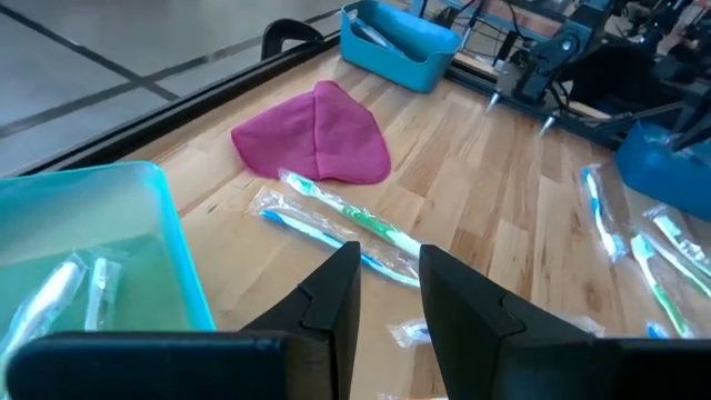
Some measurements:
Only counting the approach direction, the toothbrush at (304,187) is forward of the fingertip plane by 24.7 cm.
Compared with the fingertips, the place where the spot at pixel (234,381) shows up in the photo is lower.
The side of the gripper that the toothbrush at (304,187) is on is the left.
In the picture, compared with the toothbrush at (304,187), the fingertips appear lower.
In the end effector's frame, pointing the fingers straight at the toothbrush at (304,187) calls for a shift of 6.4 cm to the left and 5.3 cm down.
